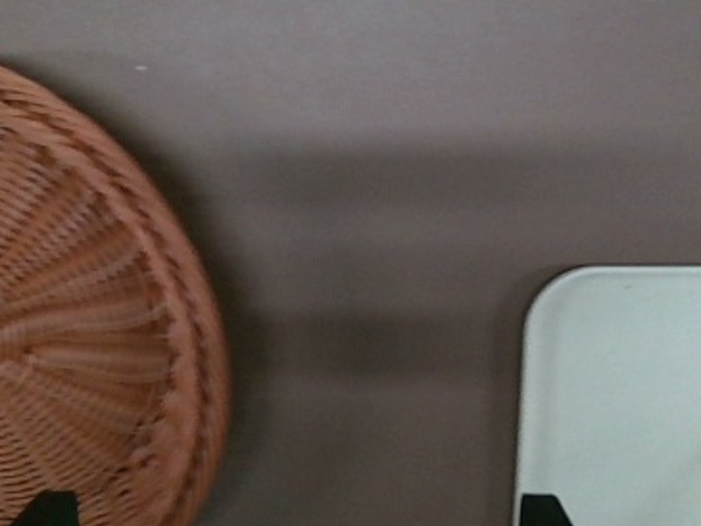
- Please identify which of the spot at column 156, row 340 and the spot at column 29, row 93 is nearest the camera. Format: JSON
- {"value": "spot at column 29, row 93"}
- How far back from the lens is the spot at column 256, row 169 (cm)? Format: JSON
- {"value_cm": 36.3}
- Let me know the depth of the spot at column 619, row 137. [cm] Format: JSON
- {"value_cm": 35.2}
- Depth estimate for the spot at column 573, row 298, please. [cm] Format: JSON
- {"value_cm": 37.2}
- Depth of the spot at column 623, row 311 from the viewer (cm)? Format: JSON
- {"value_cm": 37.3}
